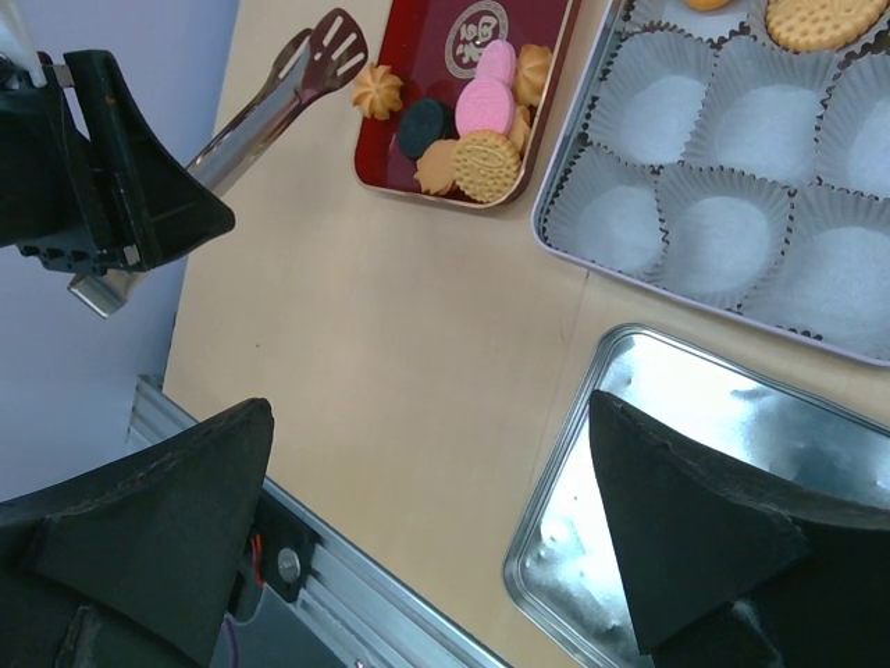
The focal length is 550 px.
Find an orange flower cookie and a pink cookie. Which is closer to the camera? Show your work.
Orange flower cookie: at (376, 96), depth: about 42.3 cm
Pink cookie: at (487, 105), depth: about 34.7 cm
Depths: 34.7 < 42.3
Closer: pink cookie
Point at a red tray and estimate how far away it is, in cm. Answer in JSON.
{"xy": [434, 38], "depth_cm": 42.1}
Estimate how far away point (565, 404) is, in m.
0.33
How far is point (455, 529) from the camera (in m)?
0.38
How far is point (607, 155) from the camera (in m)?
0.30
